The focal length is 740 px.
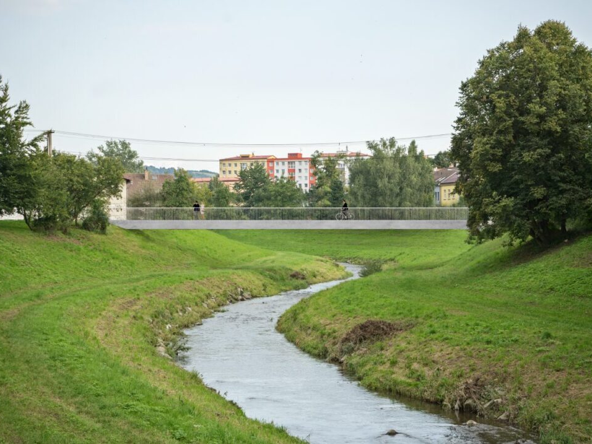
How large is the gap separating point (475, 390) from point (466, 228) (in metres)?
49.7

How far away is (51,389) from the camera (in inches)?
763

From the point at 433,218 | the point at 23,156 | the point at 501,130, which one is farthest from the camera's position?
the point at 433,218

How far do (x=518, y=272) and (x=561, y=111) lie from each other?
10636 millimetres

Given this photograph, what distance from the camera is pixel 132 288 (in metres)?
45.2

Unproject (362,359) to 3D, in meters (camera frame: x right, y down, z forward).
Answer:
(2.63, 5.44, 29.33)

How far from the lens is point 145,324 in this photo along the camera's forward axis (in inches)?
1462

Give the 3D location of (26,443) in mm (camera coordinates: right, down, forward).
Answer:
(-5310, 4365, 14558)

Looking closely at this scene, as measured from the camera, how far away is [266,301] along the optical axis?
181 ft

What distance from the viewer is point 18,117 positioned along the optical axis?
189ft

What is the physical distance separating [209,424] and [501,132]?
3461 centimetres

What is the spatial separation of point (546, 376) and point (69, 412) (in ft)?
45.4

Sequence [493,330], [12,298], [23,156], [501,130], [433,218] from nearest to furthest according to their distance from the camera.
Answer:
[493,330] → [12,298] → [501,130] → [23,156] → [433,218]

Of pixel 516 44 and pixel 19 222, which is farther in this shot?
pixel 19 222

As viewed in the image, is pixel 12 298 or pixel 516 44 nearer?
pixel 12 298

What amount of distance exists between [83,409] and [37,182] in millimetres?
42671

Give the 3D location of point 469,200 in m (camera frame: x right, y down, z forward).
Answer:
(11.86, -1.44, 50.71)

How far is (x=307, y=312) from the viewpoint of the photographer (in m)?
41.2

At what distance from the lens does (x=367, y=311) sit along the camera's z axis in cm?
3662

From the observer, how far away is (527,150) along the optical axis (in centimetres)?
4588

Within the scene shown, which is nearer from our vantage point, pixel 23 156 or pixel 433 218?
pixel 23 156

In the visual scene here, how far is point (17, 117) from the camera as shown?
5742 cm

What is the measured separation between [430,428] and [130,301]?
23.9 metres
